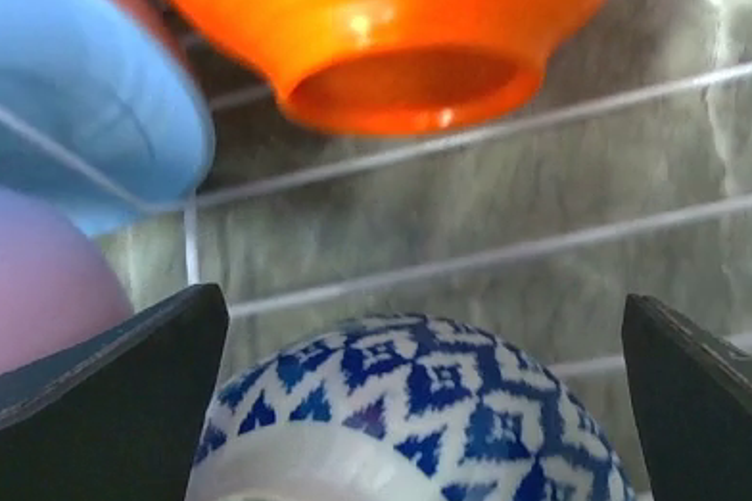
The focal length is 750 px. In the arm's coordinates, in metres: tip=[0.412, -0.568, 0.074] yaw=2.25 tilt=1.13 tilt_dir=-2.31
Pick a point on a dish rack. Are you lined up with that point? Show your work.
Dish rack: pixel (457, 263)
Spot straight below the gripper: (493, 326)
Error right in the picture: about -0.010 m
Error up in the picture: about 0.016 m
Picture right, in the arm's axes = (cos(yaw), sin(yaw)) = (cos(2.25), sin(2.25)) = (-0.628, 0.778)
Picture up, in the arm's axes = (-sin(yaw), cos(yaw)) = (-0.778, -0.628)
Move = error right * picture right + error up * picture up = -0.010 * (-0.628, 0.778) + 0.016 * (-0.778, -0.628) = (-0.006, -0.018) m
New position = tip + move = (0.412, -0.568) + (-0.006, -0.018) = (0.406, -0.586) m
Length of the move = sqrt((-0.006)^2 + (-0.018)^2) = 0.019 m
Lined up (within 0.02 m)? 0.019 < 0.02, so yes
